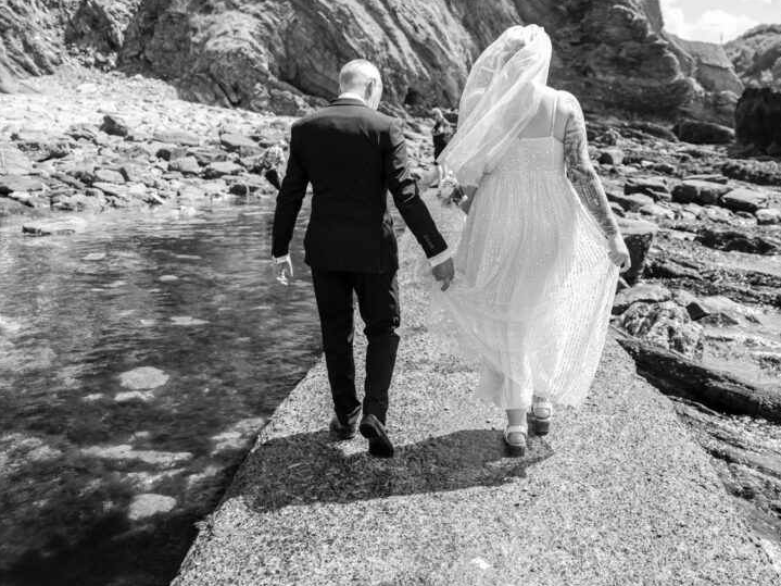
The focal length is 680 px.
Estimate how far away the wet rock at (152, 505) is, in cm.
347.3
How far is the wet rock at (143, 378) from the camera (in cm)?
527.0
